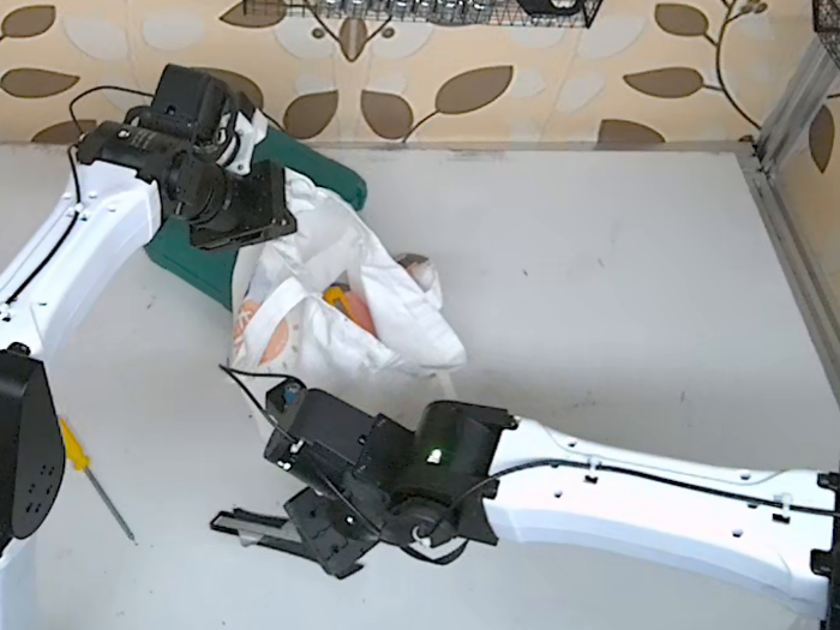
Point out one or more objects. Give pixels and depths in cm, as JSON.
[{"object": "yellow handle screwdriver", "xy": [71, 441], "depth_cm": 94.0}]
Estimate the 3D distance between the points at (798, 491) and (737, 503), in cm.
3.1
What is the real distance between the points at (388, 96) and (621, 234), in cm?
35.5
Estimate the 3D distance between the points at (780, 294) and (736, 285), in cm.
5.5
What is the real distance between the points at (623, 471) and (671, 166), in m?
0.831
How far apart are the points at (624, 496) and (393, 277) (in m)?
0.430
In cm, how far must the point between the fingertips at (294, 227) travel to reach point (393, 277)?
11.3
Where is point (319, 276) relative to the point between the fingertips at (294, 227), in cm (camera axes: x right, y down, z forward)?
2.9, 5.5, 12.0
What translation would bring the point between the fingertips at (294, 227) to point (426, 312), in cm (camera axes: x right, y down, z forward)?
13.8, 8.9, 2.4
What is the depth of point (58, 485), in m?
0.568
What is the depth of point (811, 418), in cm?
97.2
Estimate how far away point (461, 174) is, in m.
1.218
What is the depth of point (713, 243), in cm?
114.4
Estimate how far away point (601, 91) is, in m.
1.190
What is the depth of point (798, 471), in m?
0.469
